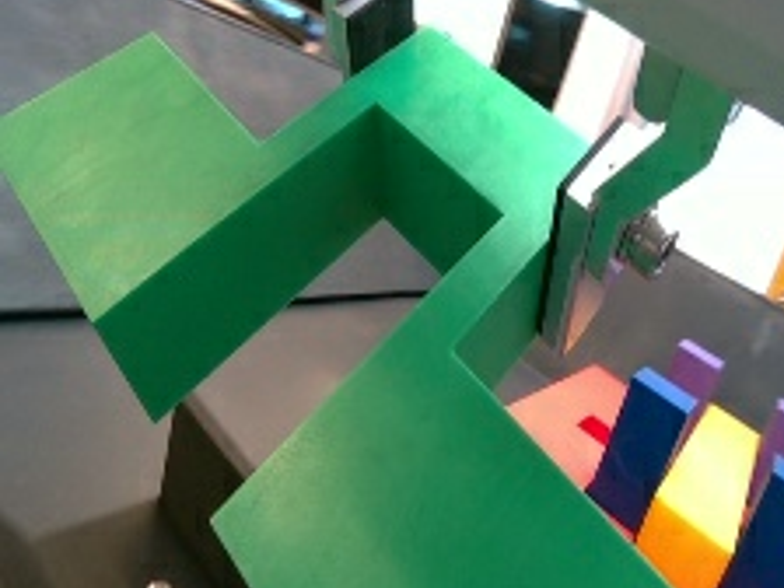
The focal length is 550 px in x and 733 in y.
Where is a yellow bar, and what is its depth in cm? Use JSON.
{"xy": [691, 526], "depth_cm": 25.0}
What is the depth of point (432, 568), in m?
0.083
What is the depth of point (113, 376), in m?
0.311
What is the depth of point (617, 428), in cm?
28.6
